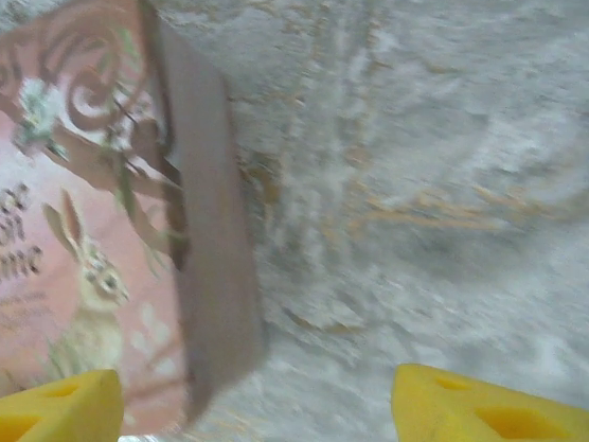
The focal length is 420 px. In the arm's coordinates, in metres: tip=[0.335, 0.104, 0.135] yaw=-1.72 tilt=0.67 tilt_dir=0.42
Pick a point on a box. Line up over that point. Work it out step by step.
Box: at (83, 243)
Spot straight below the gripper: (352, 325)
Gap right in the image ~ -0.087 m
Gap up in the image ~ 0.039 m
Image right, in the arm's axes = (cos(yaw), sin(yaw)) = (cos(-1.72), sin(-1.72)) = (-0.149, -0.989)
Image up, in the arm's axes = (-sin(yaw), cos(yaw)) = (0.989, -0.149)
Move = gap right * image right + gap up * image up = -0.087 * (-0.149, -0.989) + 0.039 * (0.989, -0.149) = (0.052, 0.080) m
New position = tip + move = (0.335, 0.104) + (0.052, 0.080) = (0.387, 0.184) m
Length of the move = sqrt(0.052**2 + 0.080**2) = 0.095 m
Lined up to begin with (within 0.02 m)? 0.095 >= 0.02, so no
